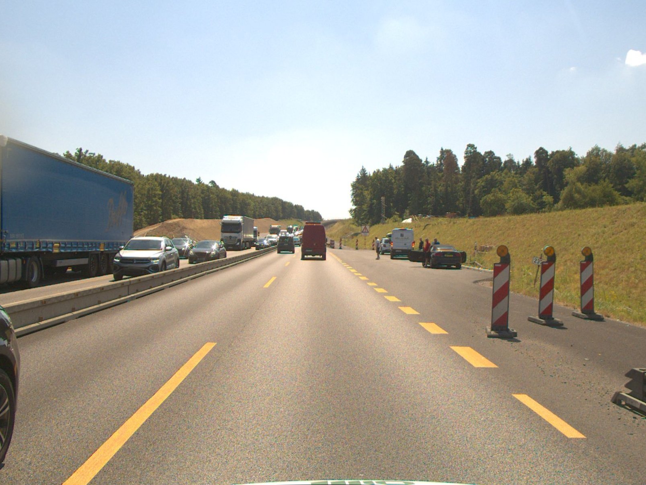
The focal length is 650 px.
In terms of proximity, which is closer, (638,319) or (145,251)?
(638,319)

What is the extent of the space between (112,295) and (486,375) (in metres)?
9.87

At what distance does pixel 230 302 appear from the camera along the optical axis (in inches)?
642

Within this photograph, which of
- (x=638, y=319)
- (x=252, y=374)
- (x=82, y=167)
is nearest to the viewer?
(x=252, y=374)

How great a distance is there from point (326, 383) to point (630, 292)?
15536 millimetres

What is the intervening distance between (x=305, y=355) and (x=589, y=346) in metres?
4.46

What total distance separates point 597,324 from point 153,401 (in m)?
9.47

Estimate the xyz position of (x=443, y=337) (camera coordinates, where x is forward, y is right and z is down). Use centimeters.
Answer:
(1086, 201, 151)

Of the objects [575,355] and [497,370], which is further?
[575,355]

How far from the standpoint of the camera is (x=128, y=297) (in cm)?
1585

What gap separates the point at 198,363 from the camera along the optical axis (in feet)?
27.0

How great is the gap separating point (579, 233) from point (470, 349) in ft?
83.9

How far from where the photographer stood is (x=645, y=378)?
6.11 metres

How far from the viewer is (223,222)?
7805 cm

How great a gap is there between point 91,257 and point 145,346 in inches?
679

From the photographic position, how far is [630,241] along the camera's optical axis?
25.1 m

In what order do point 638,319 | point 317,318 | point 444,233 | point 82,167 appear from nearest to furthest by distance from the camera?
point 317,318
point 638,319
point 82,167
point 444,233

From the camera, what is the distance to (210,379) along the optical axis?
7287 millimetres

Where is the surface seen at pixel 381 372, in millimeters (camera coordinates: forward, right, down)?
(7762, 697, 1468)

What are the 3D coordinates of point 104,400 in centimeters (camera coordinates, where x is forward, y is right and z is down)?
(630, -211, 145)

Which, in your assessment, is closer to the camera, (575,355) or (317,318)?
(575,355)

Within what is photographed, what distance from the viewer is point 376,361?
8346 millimetres

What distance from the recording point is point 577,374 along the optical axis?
7816 millimetres
